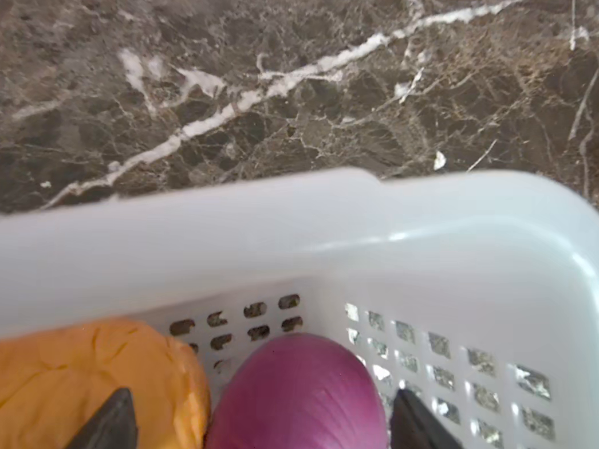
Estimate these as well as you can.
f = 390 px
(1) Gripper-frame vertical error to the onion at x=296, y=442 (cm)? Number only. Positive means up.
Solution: -2.2
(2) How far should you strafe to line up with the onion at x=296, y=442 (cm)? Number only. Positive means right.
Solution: 1.1
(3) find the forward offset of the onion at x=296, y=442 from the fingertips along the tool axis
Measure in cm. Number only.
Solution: 0.6
